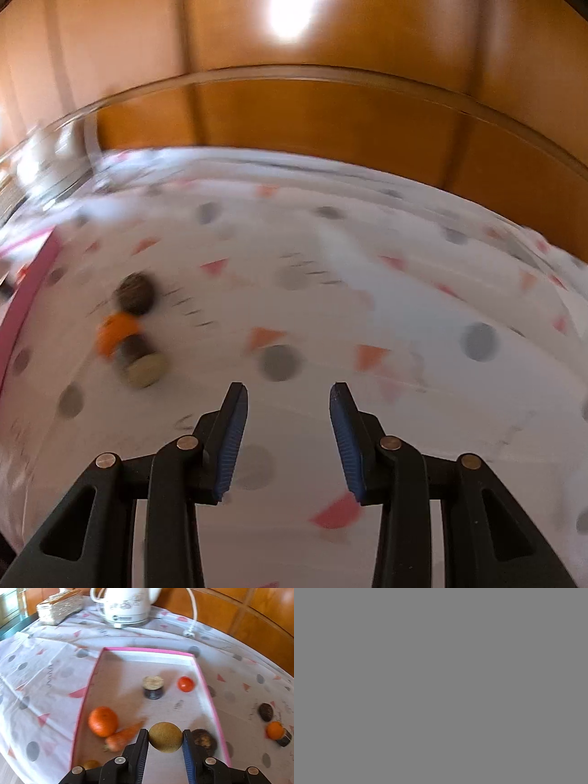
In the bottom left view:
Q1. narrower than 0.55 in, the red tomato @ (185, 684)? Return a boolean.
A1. false

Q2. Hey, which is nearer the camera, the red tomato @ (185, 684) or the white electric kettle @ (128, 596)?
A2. The red tomato is nearer.

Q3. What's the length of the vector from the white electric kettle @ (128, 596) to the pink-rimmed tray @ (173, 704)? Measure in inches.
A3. 12.3 in

